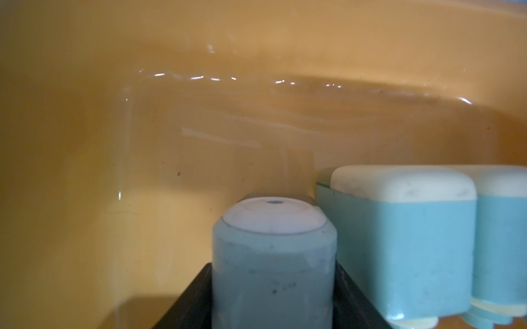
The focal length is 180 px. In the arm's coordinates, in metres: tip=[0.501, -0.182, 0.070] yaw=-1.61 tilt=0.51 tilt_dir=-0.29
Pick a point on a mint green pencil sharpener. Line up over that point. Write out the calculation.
Mint green pencil sharpener: at (272, 256)
Where the gripper would land: (269, 271)
Offset right in the image: about -0.004 m
Offset up in the image: about 0.021 m
Image right, in the arm's axes = (cos(yaw), sin(yaw)) = (cos(-1.61), sin(-1.61)) = (-0.039, -0.999)
Image up, in the arm's axes = (-sin(yaw), cos(yaw)) = (0.999, -0.039)
Move = offset right * image right + offset up * image up = -0.004 * (-0.039, -0.999) + 0.021 * (0.999, -0.039) = (0.021, 0.003) m
Target = tip + move = (0.501, -0.182) + (0.021, 0.003) = (0.522, -0.179) m
Length of the move = sqrt(0.021^2 + 0.003^2) = 0.021 m
Lined up before moving (within 0.02 m)? 0.021 >= 0.02, so no
